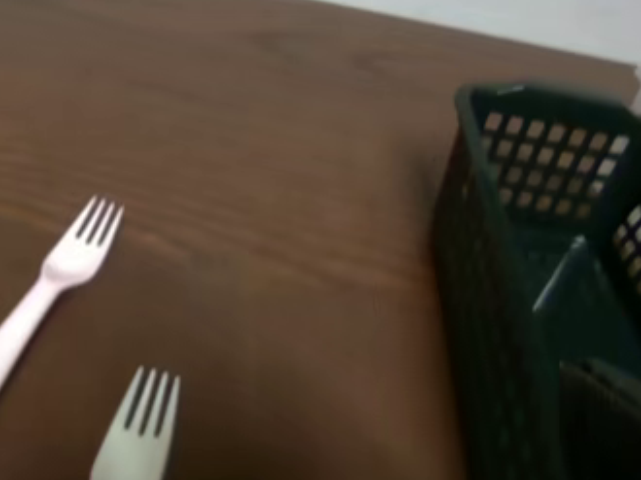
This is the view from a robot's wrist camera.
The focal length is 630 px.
**Question:** Suppose a camera move to centre the black basket at (605, 259) is too large. Which side of centre will the black basket at (605, 259) end up on, left or right?
[A] right [B] left
**Answer:** B

**Question:** If someone looks at a mirrored copy of this photo, which side, left or right, should they search for the black basket at (605, 259)?
[A] left [B] right
**Answer:** A

